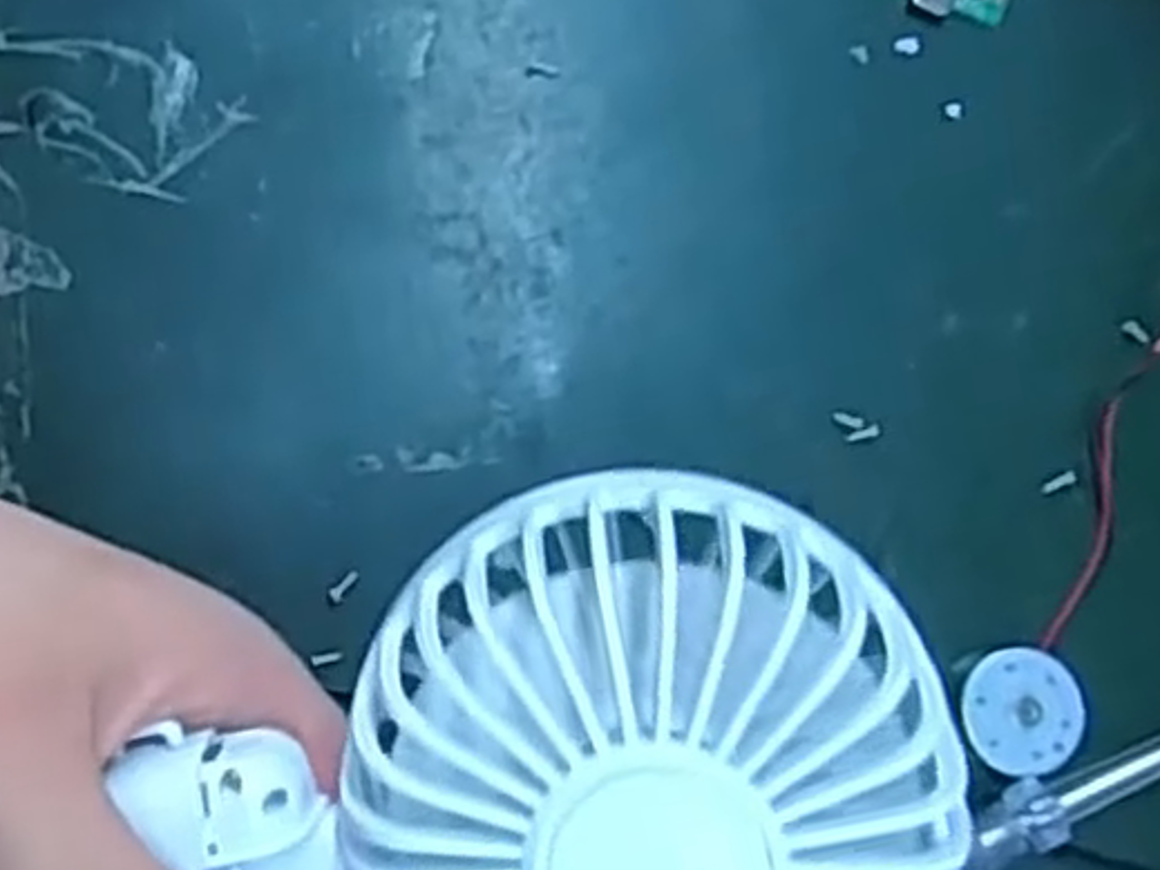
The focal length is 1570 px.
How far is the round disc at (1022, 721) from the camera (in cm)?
29.9
